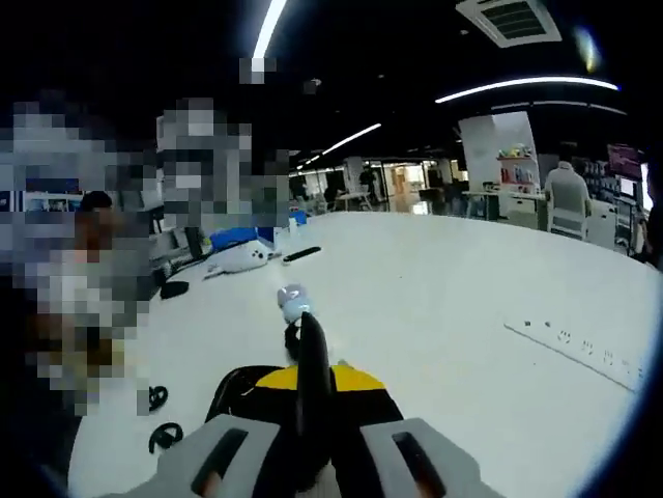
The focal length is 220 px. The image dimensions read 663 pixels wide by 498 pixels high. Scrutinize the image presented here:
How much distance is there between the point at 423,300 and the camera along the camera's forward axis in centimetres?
30.1

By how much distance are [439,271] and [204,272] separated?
0.713 m

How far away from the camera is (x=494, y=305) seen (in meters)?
0.235

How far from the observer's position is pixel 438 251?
1.570 ft

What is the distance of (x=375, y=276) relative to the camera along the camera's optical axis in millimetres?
414

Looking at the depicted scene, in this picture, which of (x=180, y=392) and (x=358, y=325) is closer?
(x=180, y=392)

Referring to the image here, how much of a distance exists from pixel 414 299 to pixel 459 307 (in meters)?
0.071

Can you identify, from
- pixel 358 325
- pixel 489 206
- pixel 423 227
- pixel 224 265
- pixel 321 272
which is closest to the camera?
pixel 358 325

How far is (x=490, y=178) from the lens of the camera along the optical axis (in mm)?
3334

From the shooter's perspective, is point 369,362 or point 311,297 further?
point 311,297

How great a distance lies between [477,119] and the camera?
3.059m

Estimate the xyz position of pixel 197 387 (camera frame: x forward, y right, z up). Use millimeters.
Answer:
(194, -147, -145)

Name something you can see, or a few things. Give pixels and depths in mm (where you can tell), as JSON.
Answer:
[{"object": "white power strip", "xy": [580, 353]}, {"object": "table", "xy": [445, 301], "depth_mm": 281}]

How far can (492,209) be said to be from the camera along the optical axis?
9.958 feet

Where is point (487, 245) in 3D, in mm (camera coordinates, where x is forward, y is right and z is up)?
(449, 423, 45)

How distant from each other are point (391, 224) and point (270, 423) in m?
0.904

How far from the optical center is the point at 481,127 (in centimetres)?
305.6

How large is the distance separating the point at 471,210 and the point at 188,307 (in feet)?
14.240
